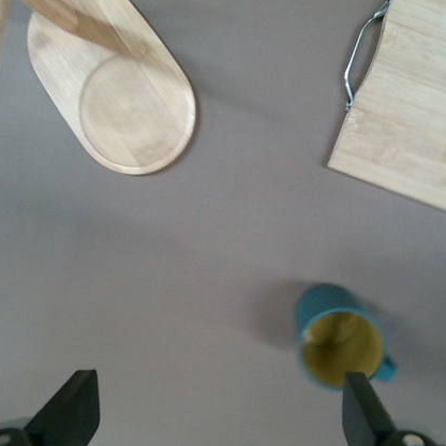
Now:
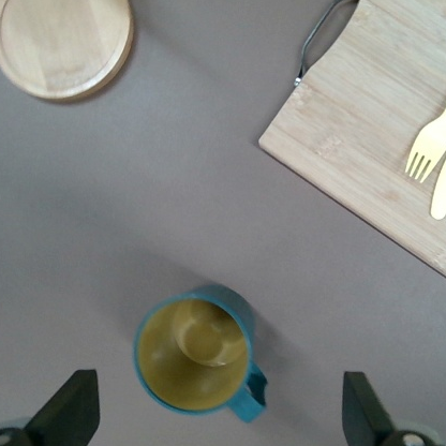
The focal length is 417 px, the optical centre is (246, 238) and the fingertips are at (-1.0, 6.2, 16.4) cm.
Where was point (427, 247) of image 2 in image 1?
out of view
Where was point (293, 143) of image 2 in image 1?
[358, 160]
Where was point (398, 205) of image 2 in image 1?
out of view
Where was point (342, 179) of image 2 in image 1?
[404, 179]
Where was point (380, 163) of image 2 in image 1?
[431, 158]
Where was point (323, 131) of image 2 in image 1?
[380, 144]
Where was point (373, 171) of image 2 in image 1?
[427, 165]
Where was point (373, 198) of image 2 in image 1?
[432, 188]
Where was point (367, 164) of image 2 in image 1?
[421, 162]
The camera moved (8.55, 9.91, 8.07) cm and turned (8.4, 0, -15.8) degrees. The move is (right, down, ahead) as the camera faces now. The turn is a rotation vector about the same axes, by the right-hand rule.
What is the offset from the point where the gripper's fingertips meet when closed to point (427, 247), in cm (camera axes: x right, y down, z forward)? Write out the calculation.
Match in image 1: out of view, so can't triangulate
Estimated depth ≈ 35.0 cm
Right of the camera = (x − centre x) × depth ÷ focal length = (427 − 246) × 35.0 ÷ 417 = 15.2 cm
Down from the camera = (y − centre y) × depth ÷ focal length = (247 − 238) × 35.0 ÷ 417 = 0.8 cm
From the fingertips = (right, down, depth) − fingertips = (15.2, 0.8, 35.0) − (-1.0, 6.2, 16.4) = (16.2, -5.4, 18.6) cm
Would closing now pinch that exact spot? no
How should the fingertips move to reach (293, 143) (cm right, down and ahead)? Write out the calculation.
Match in image 1: (358, 160)
Lens distortion: small
With the camera's turn undone = (358, 160) rotated by (-8.4, 0, 15.8) degrees = (365, 254)
Parallax in y = 254 − 143 = 111 px
Pixels from centre = 254 − 238 = 16 px
Depth = (focal length × move down − pixels from centre × move ahead) ÷ parallax = (417 × 9.91 − 16 × 8.07) ÷ 111 = (4132.47 − 129.12) ÷ 111 = 4003.35 ÷ 111 = 36.1 cm
Right of the camera = (x − centre x) × depth ÷ focal length = (293 − 246) × 36.1 ÷ 417 = 4.1 cm
Down from the camera = (y − centre y) × depth ÷ focal length = (143 − 238) × 36.1 ÷ 417 = -8.2 cm
From the fingertips = (right, down, depth) − fingertips = (4.1, -8.2, 36.1) − (-1.0, 6.2, 16.4) = (5.1, -14.4, 19.7) cm
Would closing now pinch that exact spot? no
